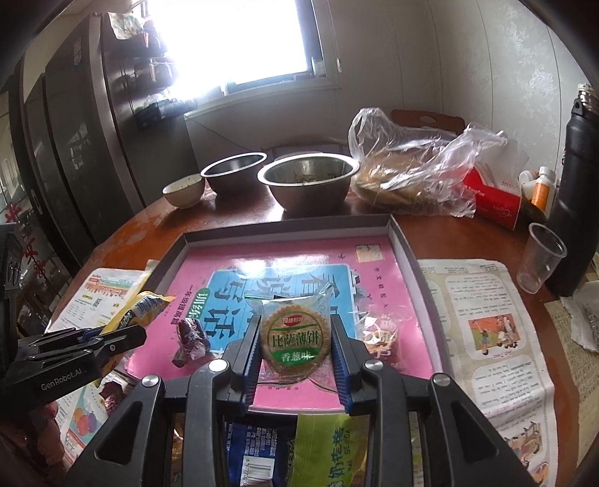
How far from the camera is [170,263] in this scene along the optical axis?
0.285 m

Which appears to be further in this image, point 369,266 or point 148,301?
point 369,266

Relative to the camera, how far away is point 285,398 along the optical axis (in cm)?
15.5

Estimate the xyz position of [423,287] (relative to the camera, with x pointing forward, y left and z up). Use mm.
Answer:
(185, -114, -22)

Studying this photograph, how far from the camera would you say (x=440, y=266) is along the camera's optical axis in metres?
0.243

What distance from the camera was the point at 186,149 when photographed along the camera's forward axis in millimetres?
1126

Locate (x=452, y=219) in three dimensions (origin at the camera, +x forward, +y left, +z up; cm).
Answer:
(31.9, -26.1, 7.2)

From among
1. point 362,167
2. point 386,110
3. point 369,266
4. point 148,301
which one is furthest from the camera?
point 386,110

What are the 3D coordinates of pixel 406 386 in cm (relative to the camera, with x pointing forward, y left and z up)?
(6.9, -4.0, -4.6)

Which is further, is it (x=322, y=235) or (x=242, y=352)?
(x=322, y=235)

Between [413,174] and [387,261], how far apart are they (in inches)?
4.97

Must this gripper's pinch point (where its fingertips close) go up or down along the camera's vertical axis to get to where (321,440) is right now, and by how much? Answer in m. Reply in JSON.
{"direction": "down", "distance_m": 0.065}

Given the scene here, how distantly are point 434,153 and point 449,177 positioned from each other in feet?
0.220

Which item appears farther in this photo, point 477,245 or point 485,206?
point 485,206

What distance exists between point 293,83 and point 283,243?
114.4cm

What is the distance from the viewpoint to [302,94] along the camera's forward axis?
1.003m

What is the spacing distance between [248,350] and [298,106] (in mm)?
1307

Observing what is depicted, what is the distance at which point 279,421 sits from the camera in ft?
0.428

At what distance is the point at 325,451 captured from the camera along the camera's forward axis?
3.88 inches

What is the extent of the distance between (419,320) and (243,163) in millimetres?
545

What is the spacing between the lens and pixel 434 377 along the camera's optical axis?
2.64 inches

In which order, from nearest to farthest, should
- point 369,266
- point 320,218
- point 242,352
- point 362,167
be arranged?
point 242,352, point 369,266, point 320,218, point 362,167

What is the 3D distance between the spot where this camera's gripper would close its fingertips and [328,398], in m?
0.072

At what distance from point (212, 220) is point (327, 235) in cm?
24.7

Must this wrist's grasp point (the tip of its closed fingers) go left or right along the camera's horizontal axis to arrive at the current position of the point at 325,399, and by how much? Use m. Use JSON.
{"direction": "right", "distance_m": 0.020}

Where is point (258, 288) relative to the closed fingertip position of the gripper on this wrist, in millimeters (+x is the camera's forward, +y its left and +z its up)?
(121, 44, 7)

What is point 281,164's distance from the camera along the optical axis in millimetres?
420
